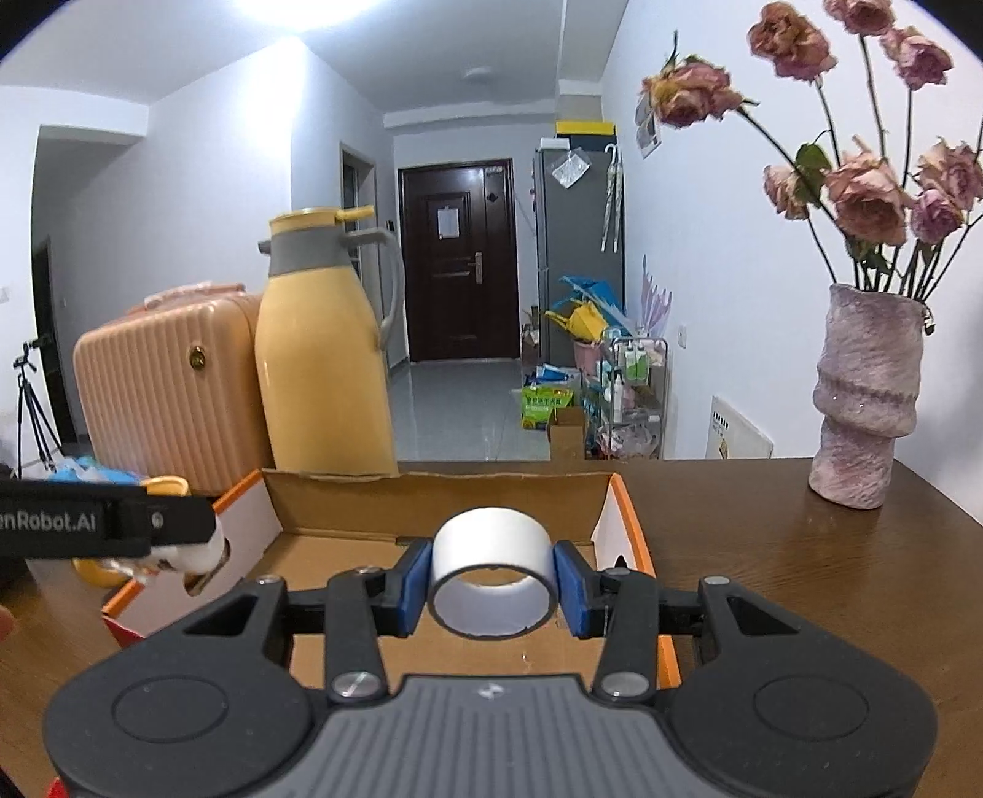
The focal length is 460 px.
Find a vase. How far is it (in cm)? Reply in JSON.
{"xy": [865, 395], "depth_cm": 35.1}
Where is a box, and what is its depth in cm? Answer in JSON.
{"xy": [568, 422], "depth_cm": 215.6}
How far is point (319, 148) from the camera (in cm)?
251.7
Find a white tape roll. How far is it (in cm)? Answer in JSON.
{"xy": [483, 538], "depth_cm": 13.0}
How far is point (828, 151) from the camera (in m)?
0.556
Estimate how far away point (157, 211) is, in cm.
225.9
